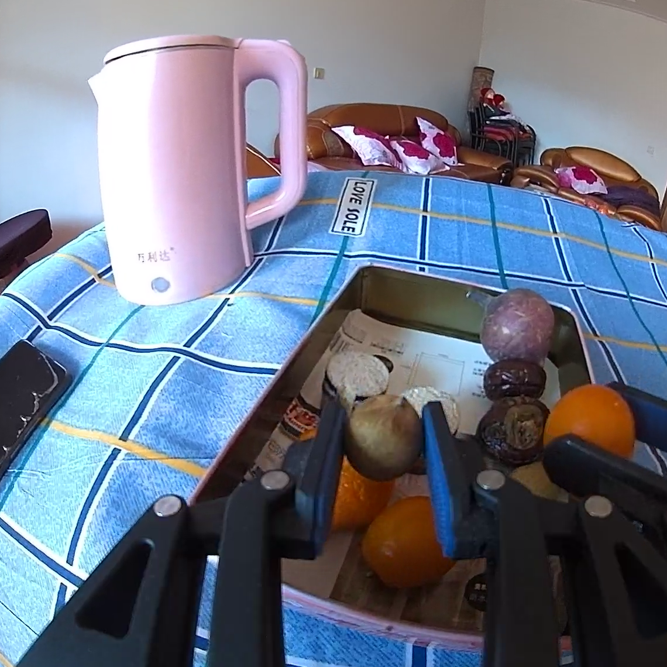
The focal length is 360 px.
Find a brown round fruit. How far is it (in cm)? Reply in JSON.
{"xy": [383, 443], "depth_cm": 10.2}
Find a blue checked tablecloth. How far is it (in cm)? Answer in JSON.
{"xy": [511, 227], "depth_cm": 37.3}
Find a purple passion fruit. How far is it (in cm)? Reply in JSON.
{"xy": [516, 324], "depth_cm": 18.7}
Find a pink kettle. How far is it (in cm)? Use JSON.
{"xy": [186, 168], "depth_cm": 21.9}
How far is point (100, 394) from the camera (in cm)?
17.0
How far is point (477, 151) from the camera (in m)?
3.208
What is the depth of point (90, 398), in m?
0.167
